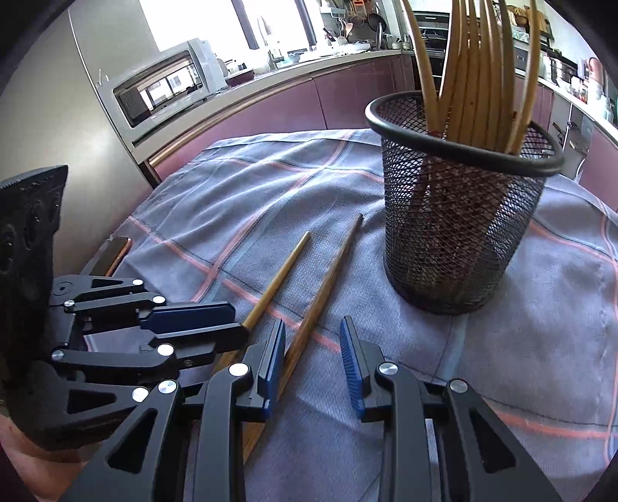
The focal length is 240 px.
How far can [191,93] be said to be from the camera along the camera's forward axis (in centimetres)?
55.6

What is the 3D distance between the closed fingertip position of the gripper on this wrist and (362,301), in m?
0.035

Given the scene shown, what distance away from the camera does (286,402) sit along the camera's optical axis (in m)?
0.112

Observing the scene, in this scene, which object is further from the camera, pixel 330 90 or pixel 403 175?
pixel 330 90

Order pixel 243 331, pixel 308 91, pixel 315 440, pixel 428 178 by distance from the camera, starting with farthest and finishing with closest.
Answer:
pixel 308 91 → pixel 243 331 → pixel 315 440 → pixel 428 178

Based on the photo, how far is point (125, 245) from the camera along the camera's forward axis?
0.252 meters

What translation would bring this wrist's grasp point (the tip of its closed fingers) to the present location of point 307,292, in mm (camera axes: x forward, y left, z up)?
(21, 3, 21)

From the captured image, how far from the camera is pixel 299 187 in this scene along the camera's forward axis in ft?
0.716

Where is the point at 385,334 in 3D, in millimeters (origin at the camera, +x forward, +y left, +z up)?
(121, -41, -36)

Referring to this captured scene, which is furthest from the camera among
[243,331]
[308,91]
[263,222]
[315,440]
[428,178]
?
[308,91]

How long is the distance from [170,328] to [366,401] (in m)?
0.114

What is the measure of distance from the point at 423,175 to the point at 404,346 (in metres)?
0.084

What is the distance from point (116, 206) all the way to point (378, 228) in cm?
48.5

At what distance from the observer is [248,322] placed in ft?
0.470

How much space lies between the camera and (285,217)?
19.6cm

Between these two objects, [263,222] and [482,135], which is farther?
[263,222]

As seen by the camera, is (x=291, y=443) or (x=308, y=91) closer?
(x=291, y=443)

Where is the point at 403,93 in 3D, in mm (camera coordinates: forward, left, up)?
(93, -49, 92)

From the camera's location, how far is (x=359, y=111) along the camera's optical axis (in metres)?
1.121

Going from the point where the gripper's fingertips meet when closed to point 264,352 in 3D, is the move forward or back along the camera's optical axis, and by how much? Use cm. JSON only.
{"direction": "back", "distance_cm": 3.7}

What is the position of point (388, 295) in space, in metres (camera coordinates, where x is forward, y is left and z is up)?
(0.134, -0.046, -0.016)

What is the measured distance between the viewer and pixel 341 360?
119 millimetres

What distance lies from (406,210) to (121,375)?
144 millimetres

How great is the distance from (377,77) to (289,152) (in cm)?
152.5

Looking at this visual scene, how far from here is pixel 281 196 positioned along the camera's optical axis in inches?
8.52

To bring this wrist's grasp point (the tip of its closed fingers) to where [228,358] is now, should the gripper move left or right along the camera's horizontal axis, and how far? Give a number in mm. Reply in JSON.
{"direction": "left", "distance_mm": 52}
